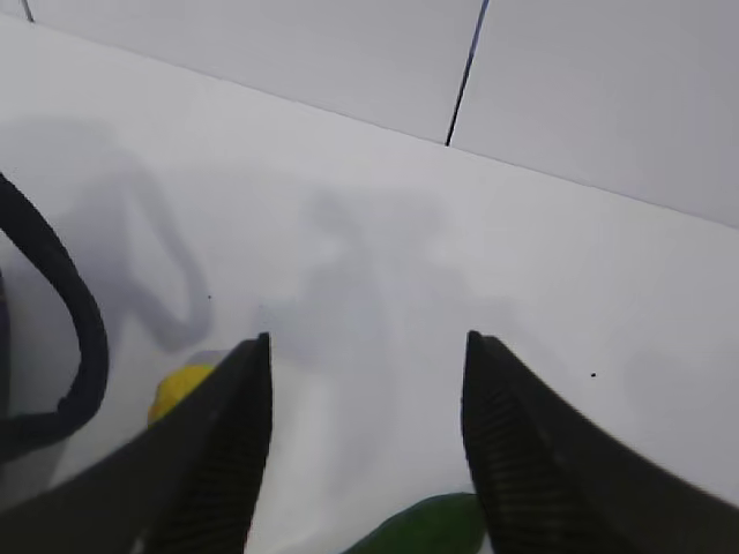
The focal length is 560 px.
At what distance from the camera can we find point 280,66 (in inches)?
18.90

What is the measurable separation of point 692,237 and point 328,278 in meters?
0.28

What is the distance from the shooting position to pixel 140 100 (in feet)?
1.59

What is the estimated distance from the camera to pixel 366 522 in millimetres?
286

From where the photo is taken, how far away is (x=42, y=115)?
46.1cm

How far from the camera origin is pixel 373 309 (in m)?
0.37

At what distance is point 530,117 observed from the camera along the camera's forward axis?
17.10 inches

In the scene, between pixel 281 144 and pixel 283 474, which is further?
pixel 281 144

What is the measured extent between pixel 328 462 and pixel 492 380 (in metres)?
0.23

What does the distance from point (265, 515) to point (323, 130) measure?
0.30 meters

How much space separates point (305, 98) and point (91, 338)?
327 millimetres

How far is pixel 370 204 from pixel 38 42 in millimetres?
356

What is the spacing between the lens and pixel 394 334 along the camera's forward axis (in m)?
0.36

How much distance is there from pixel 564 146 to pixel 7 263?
40.2 cm

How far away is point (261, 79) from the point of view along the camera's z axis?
1.626ft

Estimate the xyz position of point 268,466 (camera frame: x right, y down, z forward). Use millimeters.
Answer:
(-55, 111, 300)

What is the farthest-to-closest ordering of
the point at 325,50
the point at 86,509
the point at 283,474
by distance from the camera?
the point at 325,50 → the point at 283,474 → the point at 86,509

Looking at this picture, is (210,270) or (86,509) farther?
(210,270)

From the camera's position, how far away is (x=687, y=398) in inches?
13.58

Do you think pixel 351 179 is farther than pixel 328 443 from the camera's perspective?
Yes

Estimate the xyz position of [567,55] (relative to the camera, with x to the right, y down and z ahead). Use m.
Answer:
(0.135, -0.138, 0.394)

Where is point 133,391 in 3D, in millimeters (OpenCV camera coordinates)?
(-134, 76, 321)

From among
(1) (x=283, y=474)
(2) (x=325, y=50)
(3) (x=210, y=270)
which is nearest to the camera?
(1) (x=283, y=474)
